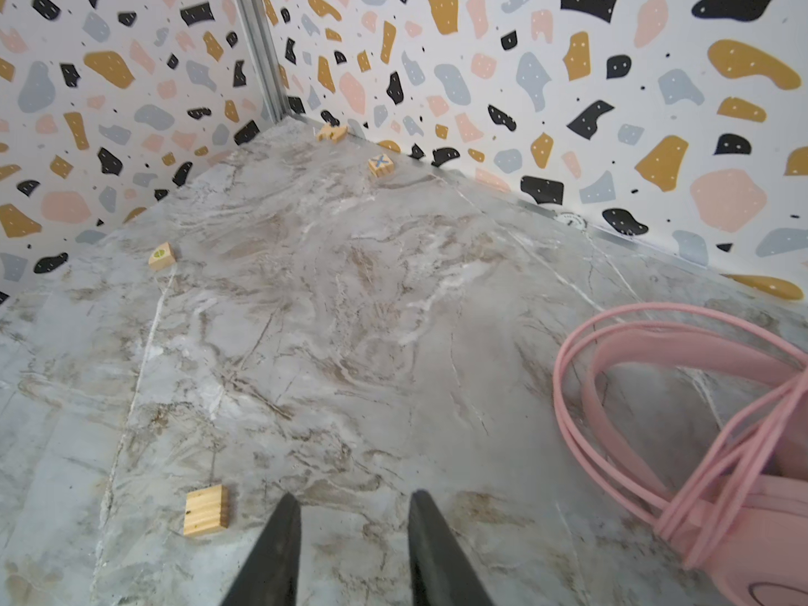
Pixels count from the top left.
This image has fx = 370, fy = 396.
Suppose the robot is aiming for the small wooden block at pixel <207, 501> but is positioned above the pink headset by mistake. To fix this, should it move right or left?
Left

With x increasing rightward in the image, would sorting the list [the pink headset, the small wooden block at pixel <207, 501>] by ascending x leave it unchanged?
No

Suppose a lens blur is added that grows stronger with distance from the camera. Which of the small wooden block at pixel <207, 501> or the pink headset would be less blurred?
The pink headset

